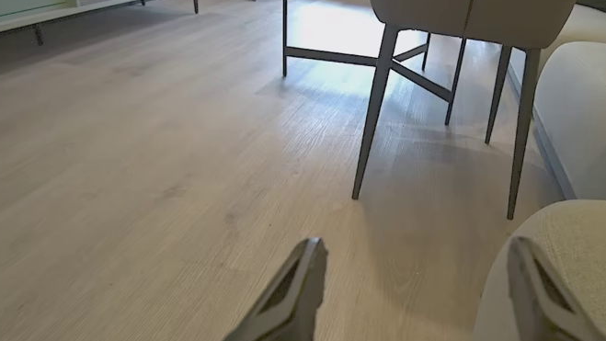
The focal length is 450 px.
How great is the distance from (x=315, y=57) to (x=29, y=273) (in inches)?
46.42

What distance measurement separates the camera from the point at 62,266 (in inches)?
35.07

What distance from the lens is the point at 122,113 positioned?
1.48 meters

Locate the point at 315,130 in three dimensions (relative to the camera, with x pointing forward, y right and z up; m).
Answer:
(1.406, 0.043, 0.123)

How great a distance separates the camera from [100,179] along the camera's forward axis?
1.15m

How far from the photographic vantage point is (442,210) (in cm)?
102.2

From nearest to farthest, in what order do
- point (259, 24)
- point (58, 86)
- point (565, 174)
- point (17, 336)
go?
point (17, 336)
point (565, 174)
point (58, 86)
point (259, 24)

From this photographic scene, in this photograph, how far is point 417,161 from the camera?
1238 mm

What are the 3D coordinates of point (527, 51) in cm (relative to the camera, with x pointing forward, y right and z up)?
(86.8, 46.0, 25.0)

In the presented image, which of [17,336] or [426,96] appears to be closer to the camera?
[17,336]

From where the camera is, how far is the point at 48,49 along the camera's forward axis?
2.00 metres

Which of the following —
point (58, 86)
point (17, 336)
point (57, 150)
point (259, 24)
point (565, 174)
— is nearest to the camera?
point (17, 336)

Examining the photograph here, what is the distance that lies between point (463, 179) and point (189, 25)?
1.81m

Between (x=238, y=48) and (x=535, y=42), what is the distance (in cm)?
155.6

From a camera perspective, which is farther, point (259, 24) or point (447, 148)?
point (259, 24)

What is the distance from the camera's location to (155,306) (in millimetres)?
795

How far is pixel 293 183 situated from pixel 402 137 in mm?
424

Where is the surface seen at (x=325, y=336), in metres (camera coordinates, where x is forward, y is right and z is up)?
(0.719, 0.037, -0.260)

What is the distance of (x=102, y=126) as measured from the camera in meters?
1.40

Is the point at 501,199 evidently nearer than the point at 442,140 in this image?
Yes

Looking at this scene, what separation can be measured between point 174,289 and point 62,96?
1.00 metres

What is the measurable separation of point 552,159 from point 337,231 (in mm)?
649

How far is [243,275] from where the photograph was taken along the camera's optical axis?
855mm
